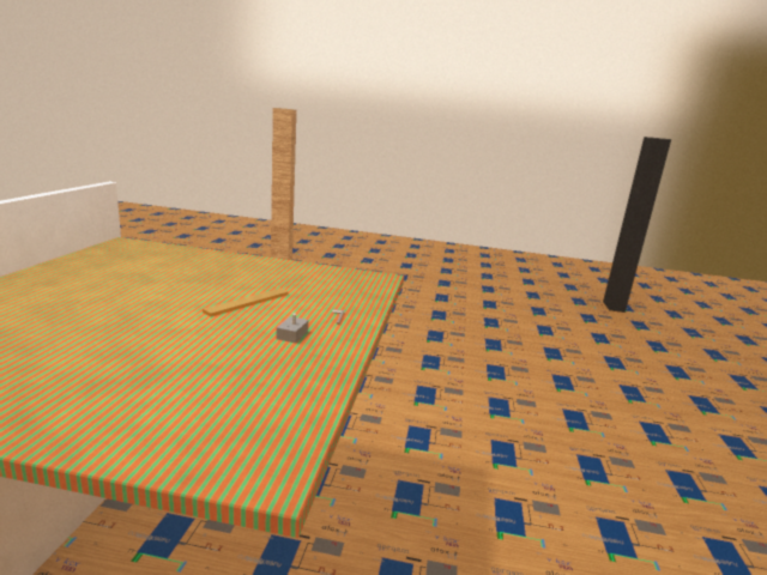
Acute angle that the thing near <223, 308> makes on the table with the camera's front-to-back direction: 37°
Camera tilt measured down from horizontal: 19°
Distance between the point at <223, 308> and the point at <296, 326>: 0.199 m
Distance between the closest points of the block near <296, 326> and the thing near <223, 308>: 0.145 m
